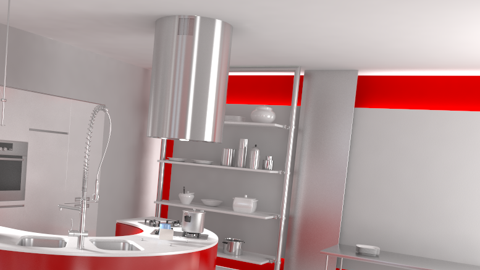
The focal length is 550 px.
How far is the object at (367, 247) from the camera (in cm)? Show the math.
Edge pixels: (356, 246), (379, 247)
Actual size ~ 23.8 cm
Size in the image = sqrt((379 - 356)**2 + (247 - 246)**2) = 23 px
Distance from the camera = focal length * actual size / size in the image = 550 * 23.8 / 23 = 569.1 cm
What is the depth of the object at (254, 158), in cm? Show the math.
Edge pixels: (256, 144), (254, 169)
Actual size ~ 27.8 cm
Size in the image = sqrt((256 - 254)**2 + (169 - 144)**2) = 25 px
Distance from the camera = focal length * actual size / size in the image = 550 * 27.8 / 25 = 611.6 cm
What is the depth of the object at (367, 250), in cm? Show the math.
Edge pixels: (355, 248), (379, 251)
Actual size ~ 24.7 cm
Size in the image = sqrt((379 - 355)**2 + (251 - 248)**2) = 24 px
Distance from the camera = focal length * actual size / size in the image = 550 * 24.7 / 24 = 566.0 cm
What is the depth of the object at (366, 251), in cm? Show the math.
Edge pixels: (355, 250), (379, 252)
Actual size ~ 24.6 cm
Size in the image = sqrt((379 - 355)**2 + (252 - 250)**2) = 24 px
Distance from the camera = focal length * actual size / size in the image = 550 * 24.6 / 24 = 563.8 cm
